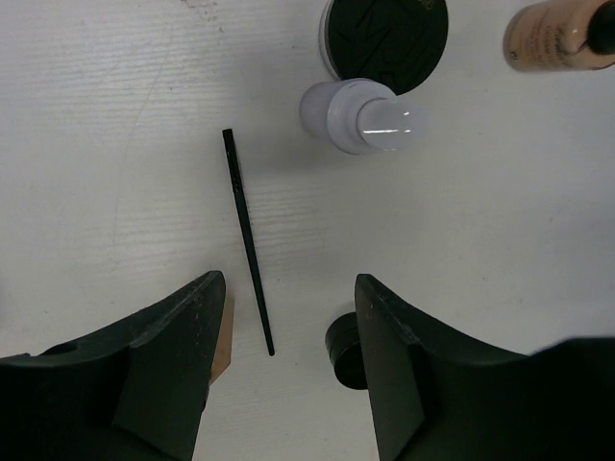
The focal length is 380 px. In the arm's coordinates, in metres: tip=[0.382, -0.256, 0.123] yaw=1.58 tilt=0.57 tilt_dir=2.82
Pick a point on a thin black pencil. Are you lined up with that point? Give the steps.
Thin black pencil: pixel (247, 240)
Where the gripper would land: (265, 214)
Offset right in the picture ≈ -0.012 m
Offset up in the picture ≈ -0.017 m
Picture right, in the arm's axes = (cos(yaw), sin(yaw)) = (cos(1.58), sin(1.58)) = (-0.009, 1.000)
Picture up, in the arm's axes = (-sin(yaw), cos(yaw)) = (-1.000, -0.009)
Move = offset right * picture right + offset up * picture up = -0.012 * (-0.009, 1.000) + (-0.017) * (-1.000, -0.009) = (0.017, -0.012) m
Target = tip + move = (0.382, -0.256) + (0.017, -0.012) = (0.399, -0.268) m
Distance to move = sqrt(0.017^2 + (-0.012)^2) = 0.021 m
Lined up (within 0.02 m)? 0.021 >= 0.02, so no
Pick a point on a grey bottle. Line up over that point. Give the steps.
Grey bottle: pixel (365, 115)
Where the gripper would land: (265, 214)
Offset right in the picture ≈ 0.025 m
Offset up in the picture ≈ 0.062 m
Picture right, in the arm's axes = (cos(yaw), sin(yaw)) = (cos(1.58), sin(1.58)) = (-0.009, 1.000)
Picture up, in the arm's axes = (-sin(yaw), cos(yaw)) = (-1.000, -0.009)
Move = offset right * picture right + offset up * picture up = 0.025 * (-0.009, 1.000) + 0.062 * (-1.000, -0.009) = (-0.062, 0.024) m
Target = tip + move = (0.382, -0.256) + (-0.062, 0.024) = (0.320, -0.232) m
Distance to move = sqrt((-0.062)^2 + 0.024^2) = 0.066 m
Already lined up (within 0.02 m)? 0.066 >= 0.02, so no
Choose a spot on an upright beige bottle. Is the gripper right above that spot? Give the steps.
Upright beige bottle: pixel (557, 38)
Where the gripper would land: (265, 214)
Offset right in the picture ≈ 0.141 m
Offset up in the picture ≈ 0.096 m
Picture right, in the arm's axes = (cos(yaw), sin(yaw)) = (cos(1.58), sin(1.58)) = (-0.009, 1.000)
Picture up, in the arm's axes = (-sin(yaw), cos(yaw)) = (-1.000, -0.009)
Move = offset right * picture right + offset up * picture up = 0.141 * (-0.009, 1.000) + 0.096 * (-1.000, -0.009) = (-0.097, 0.140) m
Target = tip + move = (0.382, -0.256) + (-0.097, 0.140) = (0.285, -0.116) m
Distance to move = sqrt((-0.097)^2 + 0.140^2) = 0.170 m
Lined up (within 0.02 m)? 0.170 >= 0.02, so no
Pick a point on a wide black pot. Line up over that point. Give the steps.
Wide black pot: pixel (384, 34)
Where the gripper would land: (265, 214)
Offset right in the picture ≈ 0.058 m
Offset up in the picture ≈ 0.098 m
Picture right, in the arm's axes = (cos(yaw), sin(yaw)) = (cos(1.58), sin(1.58)) = (-0.009, 1.000)
Picture up, in the arm's axes = (-sin(yaw), cos(yaw)) = (-1.000, -0.009)
Move = offset right * picture right + offset up * picture up = 0.058 * (-0.009, 1.000) + 0.098 * (-1.000, -0.009) = (-0.099, 0.057) m
Target = tip + move = (0.382, -0.256) + (-0.099, 0.057) = (0.283, -0.199) m
Distance to move = sqrt((-0.099)^2 + 0.057^2) = 0.114 m
Already lined up (within 0.02 m)? 0.114 >= 0.02, so no
